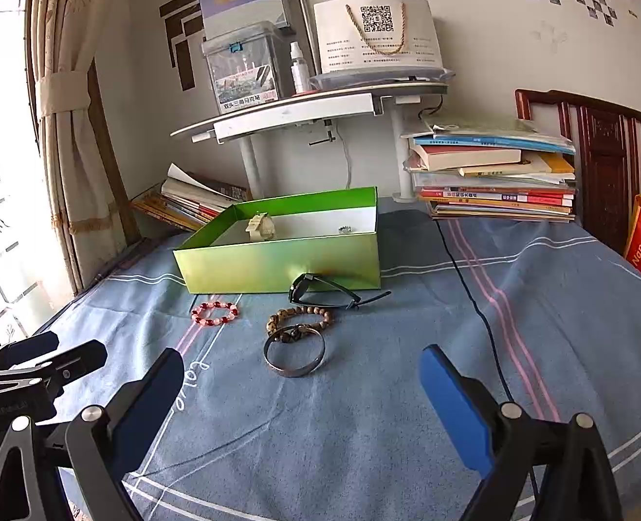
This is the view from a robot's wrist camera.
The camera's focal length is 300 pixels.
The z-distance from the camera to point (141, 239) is 0.65 metres.
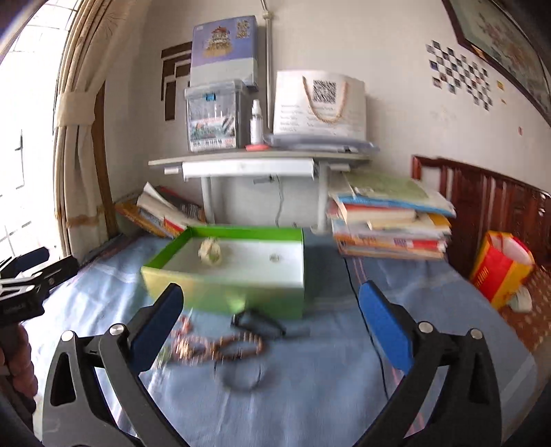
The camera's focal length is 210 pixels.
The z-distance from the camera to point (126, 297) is 0.33 metres.
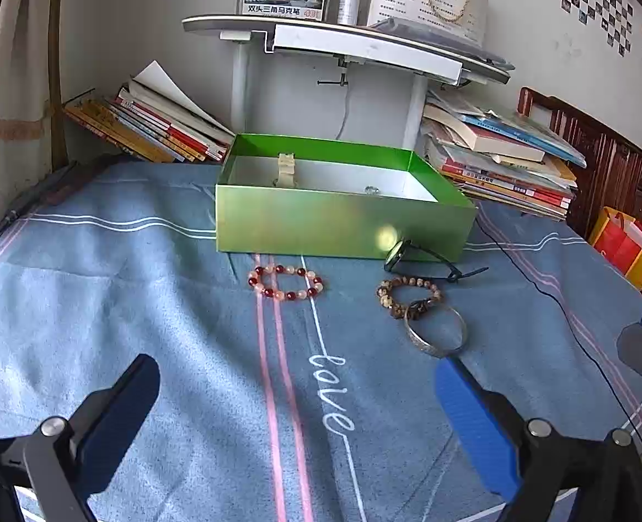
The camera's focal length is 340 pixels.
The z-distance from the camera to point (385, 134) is 0.71 metres.
